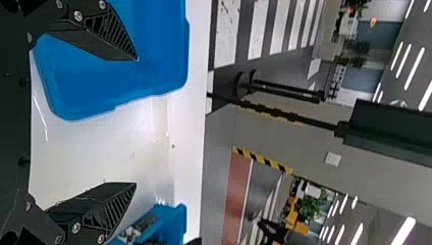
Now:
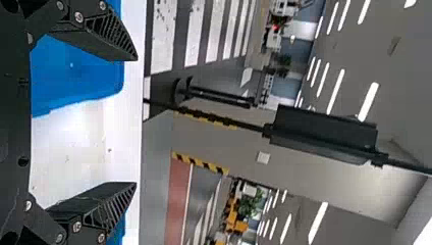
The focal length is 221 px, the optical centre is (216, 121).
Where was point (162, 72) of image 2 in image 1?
[225, 66]
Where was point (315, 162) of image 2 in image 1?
[402, 169]
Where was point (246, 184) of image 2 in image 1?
[308, 184]
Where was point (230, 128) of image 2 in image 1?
[296, 124]
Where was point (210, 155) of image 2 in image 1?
[272, 153]
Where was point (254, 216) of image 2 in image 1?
[316, 219]
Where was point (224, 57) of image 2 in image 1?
[290, 48]
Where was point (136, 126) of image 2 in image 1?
[198, 121]
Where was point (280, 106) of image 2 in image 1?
[358, 101]
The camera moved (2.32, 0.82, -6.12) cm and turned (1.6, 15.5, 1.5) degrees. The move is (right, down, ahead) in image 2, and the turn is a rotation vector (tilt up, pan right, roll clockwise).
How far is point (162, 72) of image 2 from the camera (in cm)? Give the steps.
Match in image 1: (225, 66)
Lens distortion: small
Without the rotation = (225, 66) rotated by (-1.6, -15.5, -1.5) degrees = (163, 72)
Parallax in x = 163 - 162 = 1 px, too small to triangulate
Estimated depth: about 222.2 cm
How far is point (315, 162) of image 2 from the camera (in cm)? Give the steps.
Match in image 1: (402, 169)
Lens distortion: small
Without the rotation = (402, 169) rotated by (-1.6, -15.5, -1.5) degrees = (319, 164)
Parallax in x = 319 - 315 = 4 px, too small to triangulate
Estimated depth: about 240.2 cm
